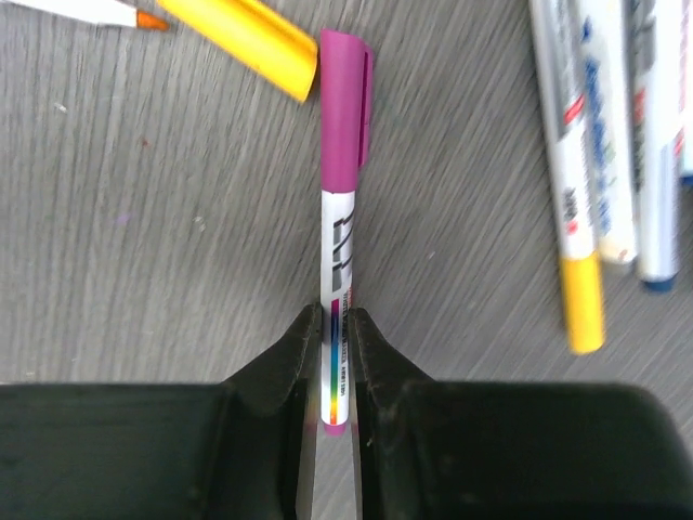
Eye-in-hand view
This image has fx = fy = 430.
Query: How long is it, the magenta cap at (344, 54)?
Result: 1.6 inches
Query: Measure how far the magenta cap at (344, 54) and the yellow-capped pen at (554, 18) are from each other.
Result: 2.2 inches
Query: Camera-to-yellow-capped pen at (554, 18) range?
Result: 4.2 inches
